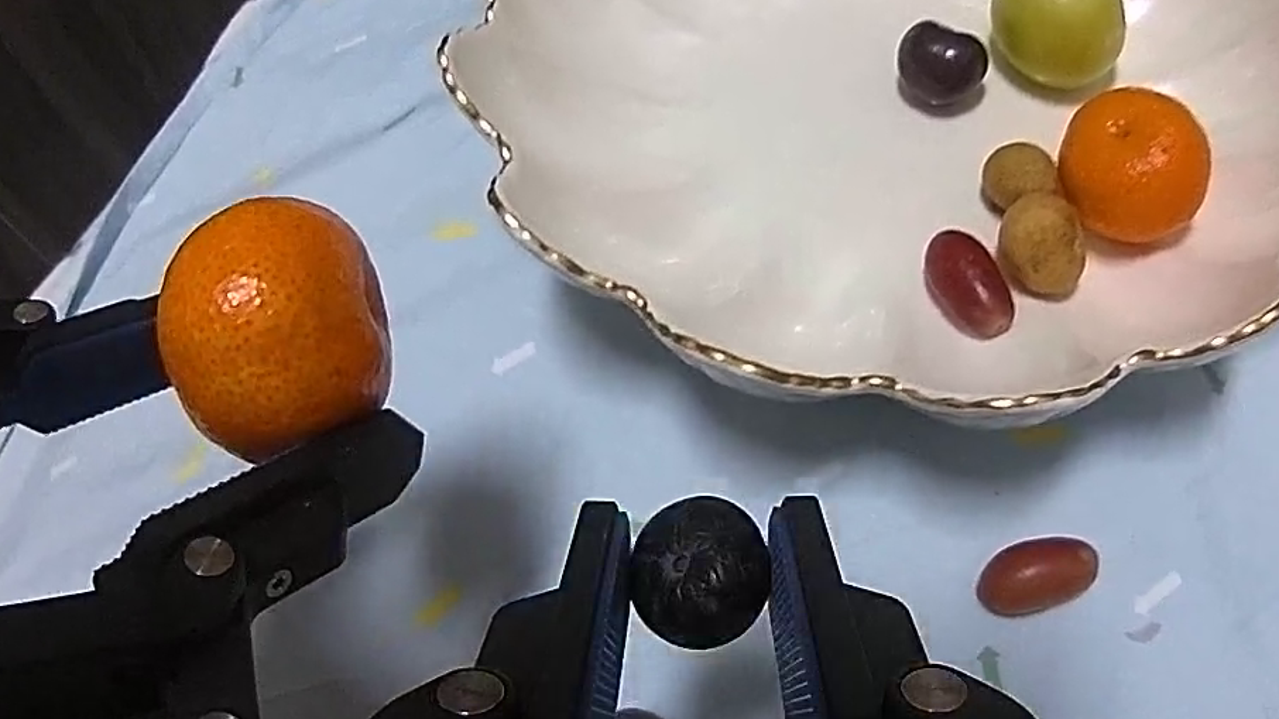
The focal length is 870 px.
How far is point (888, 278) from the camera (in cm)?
25.1
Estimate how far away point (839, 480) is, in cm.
22.6
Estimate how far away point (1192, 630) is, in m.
0.187
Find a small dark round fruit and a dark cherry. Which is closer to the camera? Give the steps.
Small dark round fruit: pixel (702, 558), depth ≈ 11.5 cm
Dark cherry: pixel (938, 61), depth ≈ 26.7 cm
Depths: 11.5 < 26.7
Closer to the camera: small dark round fruit
